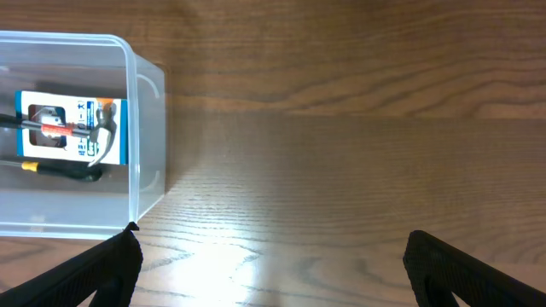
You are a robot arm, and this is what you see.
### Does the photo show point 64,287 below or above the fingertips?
below

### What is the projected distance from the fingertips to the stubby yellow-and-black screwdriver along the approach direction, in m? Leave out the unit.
0.221

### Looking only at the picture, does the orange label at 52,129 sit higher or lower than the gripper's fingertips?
higher

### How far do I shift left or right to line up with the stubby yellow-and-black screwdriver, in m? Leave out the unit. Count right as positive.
-0.230

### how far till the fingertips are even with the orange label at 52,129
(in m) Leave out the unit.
0.223

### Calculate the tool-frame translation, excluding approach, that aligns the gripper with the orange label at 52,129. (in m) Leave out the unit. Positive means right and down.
[-0.252, 0.035]

